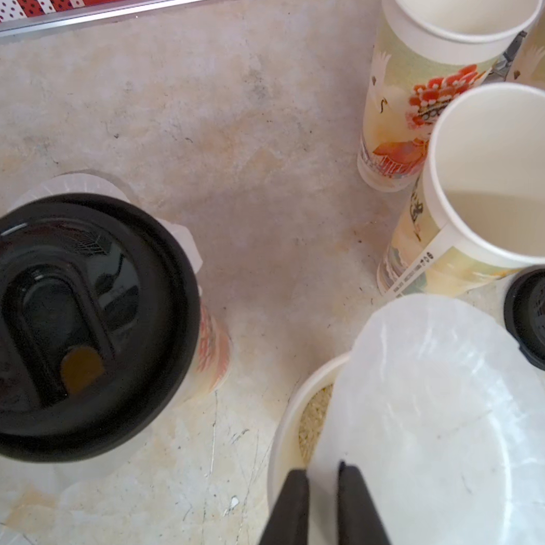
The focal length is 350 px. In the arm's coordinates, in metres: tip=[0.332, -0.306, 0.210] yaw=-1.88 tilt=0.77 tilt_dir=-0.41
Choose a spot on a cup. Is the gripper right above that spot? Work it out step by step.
Cup: at (438, 47)
Spot straight below the gripper: (321, 485)
Error right in the picture ≈ 0.068 m
Error up in the picture ≈ 0.190 m
Picture right, in the arm's axes = (cos(yaw), sin(yaw)) = (cos(-1.88), sin(-1.88)) = (-0.304, -0.953)
Picture up, in the arm's axes = (-sin(yaw), cos(yaw)) = (0.953, -0.304)
Move = error right * picture right + error up * picture up = 0.068 * (-0.304, -0.953) + 0.190 * (0.953, -0.304) = (0.160, -0.123) m
Target = tip + move = (0.332, -0.306) + (0.160, -0.123) = (0.492, -0.429) m
Distance to move = sqrt(0.160^2 + (-0.123)^2) = 0.202 m
Lined up (within 0.02 m)? 0.202 >= 0.02, so no
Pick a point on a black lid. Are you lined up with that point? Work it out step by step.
Black lid: at (64, 315)
Spot straight below the gripper: (321, 485)
Error right in the picture ≈ -0.083 m
Error up in the picture ≈ 0.045 m
Picture right, in the arm's axes = (cos(yaw), sin(yaw)) = (cos(-1.88), sin(-1.88)) = (-0.304, -0.953)
Picture up, in the arm's axes = (-sin(yaw), cos(yaw)) = (0.953, -0.304)
Move = error right * picture right + error up * picture up = -0.083 * (-0.304, -0.953) + 0.045 * (0.953, -0.304) = (0.068, 0.065) m
Target = tip + move = (0.332, -0.306) + (0.068, 0.065) = (0.400, -0.241) m
Distance to move = sqrt(0.068^2 + 0.065^2) = 0.094 m
Lined up (within 0.02 m)? 0.094 >= 0.02, so no
